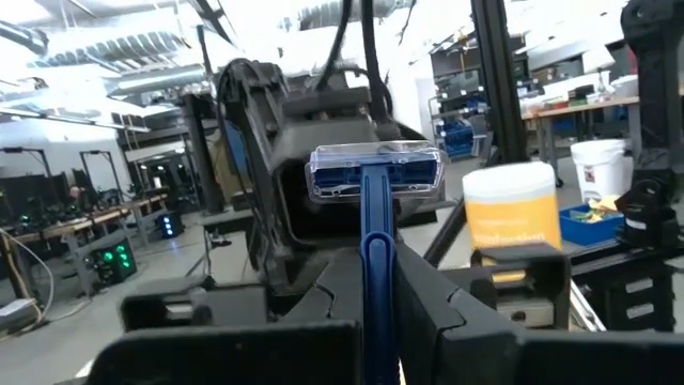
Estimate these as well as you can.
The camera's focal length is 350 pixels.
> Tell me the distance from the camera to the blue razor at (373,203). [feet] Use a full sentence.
From the look of it, the blue razor at (373,203) is 0.4 ft from the camera.
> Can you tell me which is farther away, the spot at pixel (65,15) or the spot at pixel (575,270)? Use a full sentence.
Given the spot at pixel (65,15) and the spot at pixel (575,270), the farther one from the lens is the spot at pixel (65,15).
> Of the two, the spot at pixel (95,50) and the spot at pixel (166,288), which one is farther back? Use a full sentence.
Comparing how far the spot at pixel (95,50) and the spot at pixel (166,288) are from the camera, the farther is the spot at pixel (95,50).
